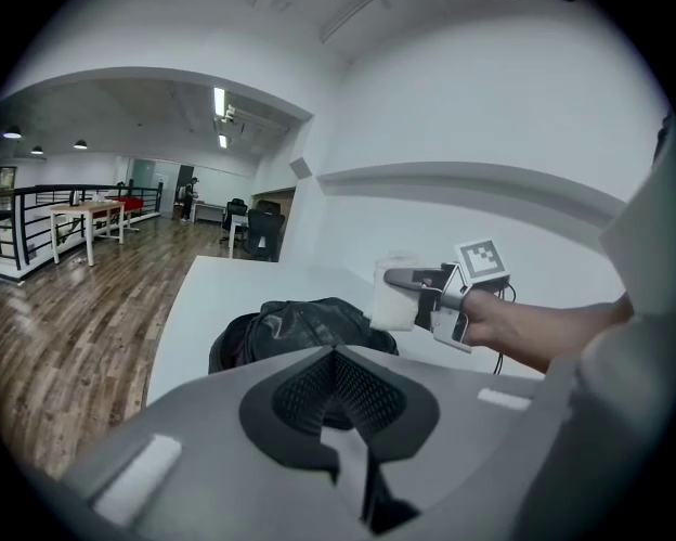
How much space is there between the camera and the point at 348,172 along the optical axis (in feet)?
3.806

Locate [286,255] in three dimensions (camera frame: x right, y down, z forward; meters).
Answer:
(-0.587, -0.173, 1.809)

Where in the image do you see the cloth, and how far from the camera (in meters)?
[395, 303], 0.266 meters

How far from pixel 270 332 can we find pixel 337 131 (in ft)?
5.676

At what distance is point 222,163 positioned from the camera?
4.127m

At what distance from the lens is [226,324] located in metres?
0.351

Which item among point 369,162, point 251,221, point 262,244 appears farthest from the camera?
point 262,244

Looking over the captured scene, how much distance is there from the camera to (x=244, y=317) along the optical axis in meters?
0.330

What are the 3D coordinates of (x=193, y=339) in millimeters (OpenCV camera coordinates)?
(-310, 152, 267)

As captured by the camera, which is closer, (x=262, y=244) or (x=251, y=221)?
(x=251, y=221)

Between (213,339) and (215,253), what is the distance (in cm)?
316.8

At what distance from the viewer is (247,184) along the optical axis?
479.2 centimetres

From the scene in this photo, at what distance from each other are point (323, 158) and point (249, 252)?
1.573 m

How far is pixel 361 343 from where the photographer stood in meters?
0.333

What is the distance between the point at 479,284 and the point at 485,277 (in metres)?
0.013

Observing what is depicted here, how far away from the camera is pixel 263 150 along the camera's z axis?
4522mm

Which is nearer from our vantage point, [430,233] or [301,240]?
[430,233]

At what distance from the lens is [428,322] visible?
249 millimetres

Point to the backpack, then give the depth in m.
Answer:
(300,324), 0.347 m
